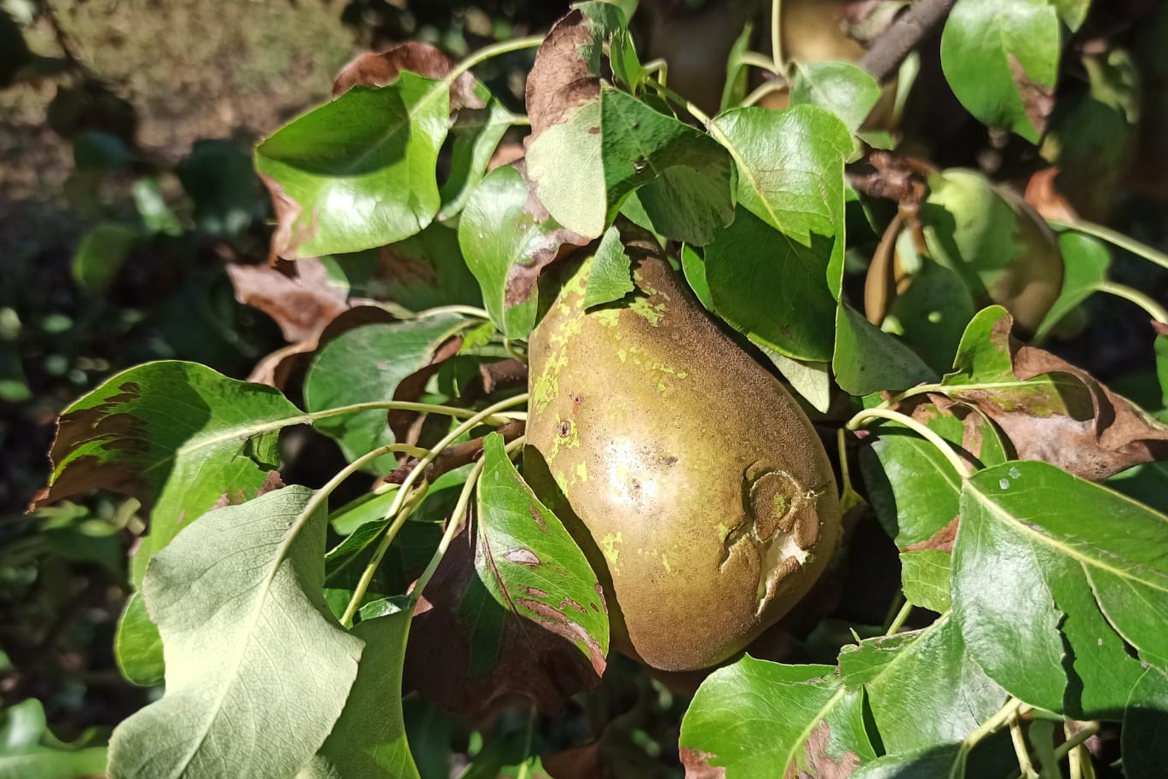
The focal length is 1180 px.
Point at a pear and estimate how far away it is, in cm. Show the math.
Position in the image: (675, 467)
Endpoints: (585, 262), (748, 639)
Size in the image = √((748 − 585)² + (639 − 262)²) = 411 px
Real size ≈ 8.3 cm
Depth = focal length × real size / size in the image = 1180 × 8.3 / 411 = 23.8 cm
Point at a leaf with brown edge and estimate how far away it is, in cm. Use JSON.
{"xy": [1060, 407], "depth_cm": 24.4}
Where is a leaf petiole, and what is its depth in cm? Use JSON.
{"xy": [1151, 257], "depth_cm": 31.4}
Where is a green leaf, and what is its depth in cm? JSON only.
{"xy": [230, 676], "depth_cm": 21.2}
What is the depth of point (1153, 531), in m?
0.21
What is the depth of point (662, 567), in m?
0.23
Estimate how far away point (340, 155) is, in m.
0.29
